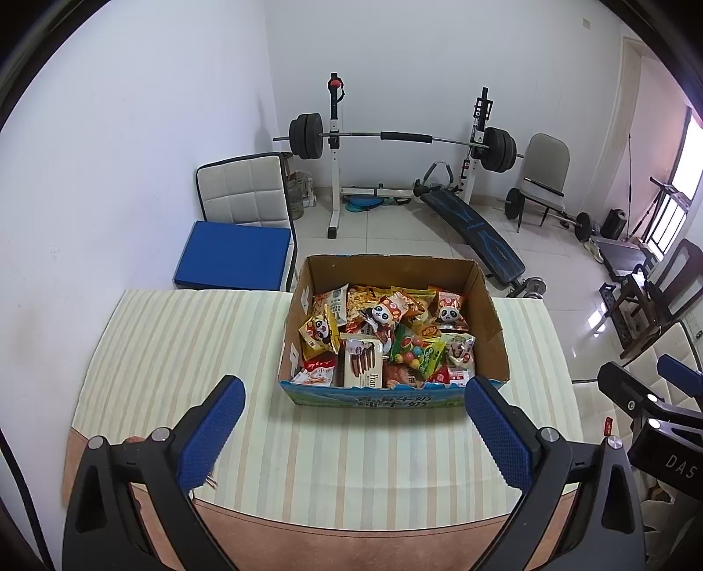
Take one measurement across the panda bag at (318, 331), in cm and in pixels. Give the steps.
Physical size ≈ 6.0 cm
Opposite edges: (301, 335), (337, 327)
Size in pixels = √((337 - 301)² + (335 - 327)²) = 37 px
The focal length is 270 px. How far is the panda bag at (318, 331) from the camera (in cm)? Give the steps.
Depth = focal length × physical size / size in pixels = 270 × 6.0 / 37 = 43.8 cm
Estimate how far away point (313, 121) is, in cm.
139.0
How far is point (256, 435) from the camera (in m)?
0.381
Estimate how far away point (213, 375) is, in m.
0.443
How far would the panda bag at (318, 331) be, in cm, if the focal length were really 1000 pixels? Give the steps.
Depth = focal length × physical size / size in pixels = 1000 × 6.0 / 37 = 162.2 cm
